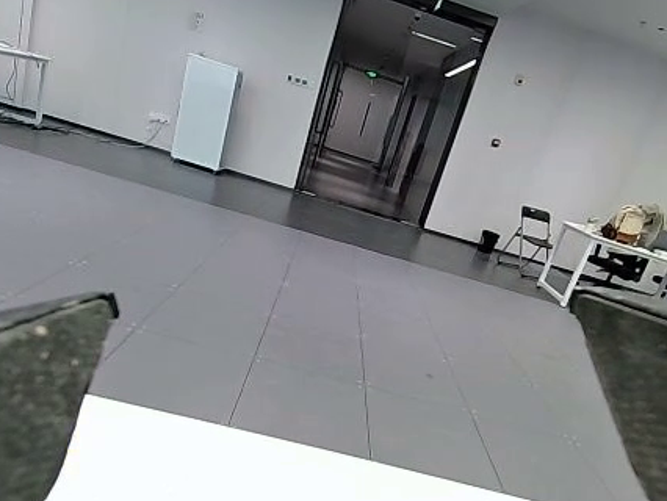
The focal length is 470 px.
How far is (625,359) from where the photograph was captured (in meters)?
0.074

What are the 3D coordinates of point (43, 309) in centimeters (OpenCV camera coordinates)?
(-4.5, 1.0, 7.9)

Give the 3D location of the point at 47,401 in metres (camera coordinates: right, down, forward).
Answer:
(-0.045, 0.024, 0.078)

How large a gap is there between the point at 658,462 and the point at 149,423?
45.0cm

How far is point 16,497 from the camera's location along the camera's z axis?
7.0 cm

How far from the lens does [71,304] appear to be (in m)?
0.085

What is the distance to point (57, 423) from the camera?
0.262 ft

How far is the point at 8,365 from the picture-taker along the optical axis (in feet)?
0.225

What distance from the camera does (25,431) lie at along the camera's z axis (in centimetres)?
7.2

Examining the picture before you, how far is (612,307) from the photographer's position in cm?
7.7

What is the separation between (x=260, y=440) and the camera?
0.450 m

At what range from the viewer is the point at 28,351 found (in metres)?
0.073

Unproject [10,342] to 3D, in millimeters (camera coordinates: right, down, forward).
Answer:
(-44, 13, 69)
